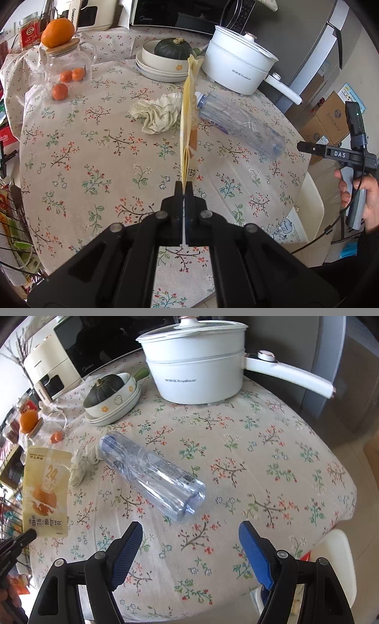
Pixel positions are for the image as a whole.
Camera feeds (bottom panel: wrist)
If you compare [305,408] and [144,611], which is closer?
[144,611]

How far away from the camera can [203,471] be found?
244 millimetres

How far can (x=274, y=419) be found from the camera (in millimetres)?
278

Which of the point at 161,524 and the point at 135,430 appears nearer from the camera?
the point at 161,524

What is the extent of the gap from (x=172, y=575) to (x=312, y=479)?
0.857 feet

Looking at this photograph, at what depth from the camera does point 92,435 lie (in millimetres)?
363

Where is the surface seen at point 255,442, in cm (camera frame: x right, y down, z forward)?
(11.6, -5.0, 25.6)

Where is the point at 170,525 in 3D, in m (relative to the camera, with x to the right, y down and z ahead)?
(-0.027, 0.078, 0.209)

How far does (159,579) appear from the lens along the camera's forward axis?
17.0 cm

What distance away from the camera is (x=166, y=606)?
14.7cm

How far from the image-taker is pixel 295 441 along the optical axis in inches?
9.60

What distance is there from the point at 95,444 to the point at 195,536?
325 millimetres

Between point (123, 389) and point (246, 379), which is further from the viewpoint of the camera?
point (246, 379)

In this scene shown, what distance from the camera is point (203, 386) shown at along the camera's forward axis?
0.908 feet

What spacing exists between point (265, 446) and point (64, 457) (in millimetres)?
356

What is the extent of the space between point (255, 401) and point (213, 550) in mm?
319

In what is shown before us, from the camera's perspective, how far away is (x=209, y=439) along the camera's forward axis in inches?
10.85
